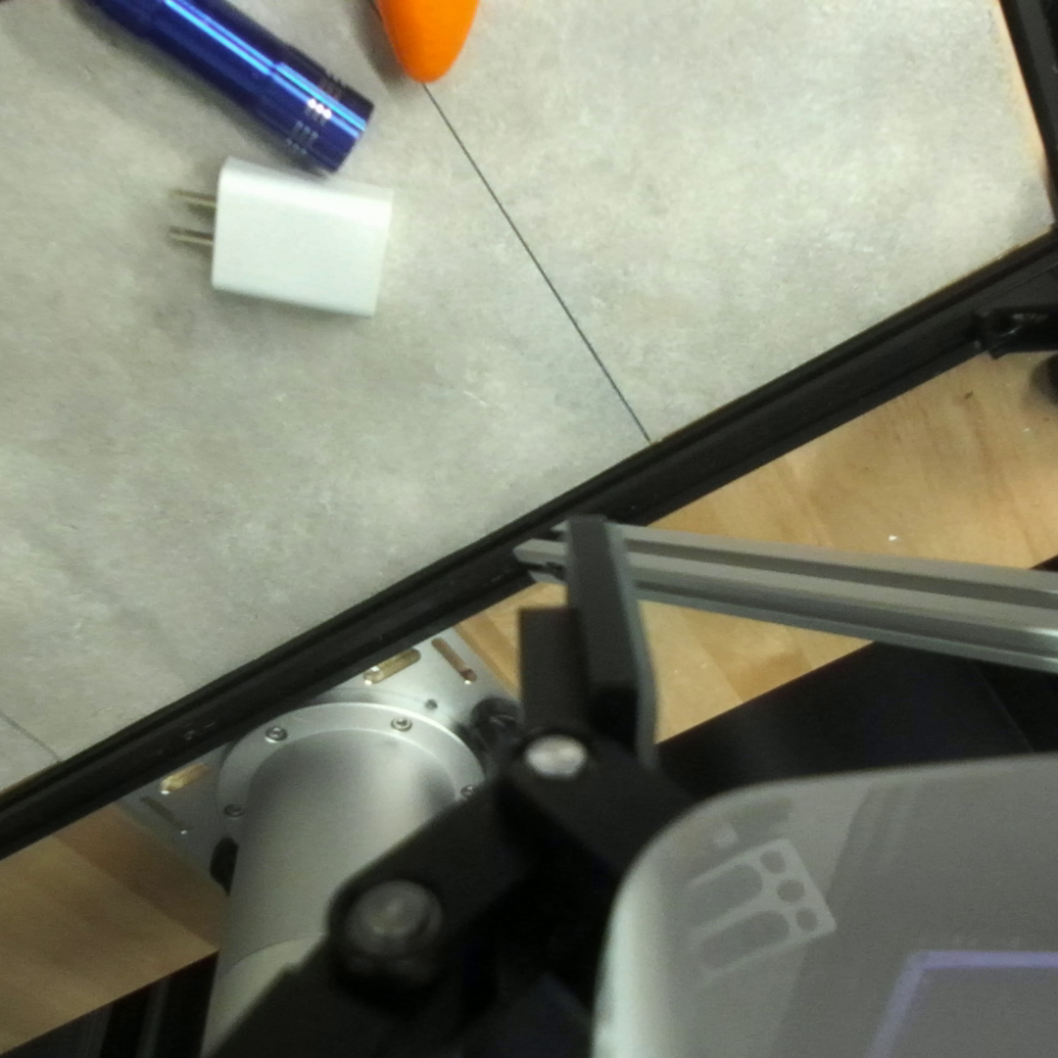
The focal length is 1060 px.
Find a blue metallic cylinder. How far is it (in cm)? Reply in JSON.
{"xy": [288, 93], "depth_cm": 30.6}
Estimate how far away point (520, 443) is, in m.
0.401
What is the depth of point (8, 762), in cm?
47.4
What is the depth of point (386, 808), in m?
0.439
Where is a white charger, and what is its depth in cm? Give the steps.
Location: (295, 240)
Edge pixels: (266, 298), (289, 173)
Span in the image = √((289 − 266)² + (298 − 173)²) = 127 px
True span ≈ 3.9 cm
Distance = focal length × true span / span in the image = 1060 × 3.9 / 127 = 32.6 cm
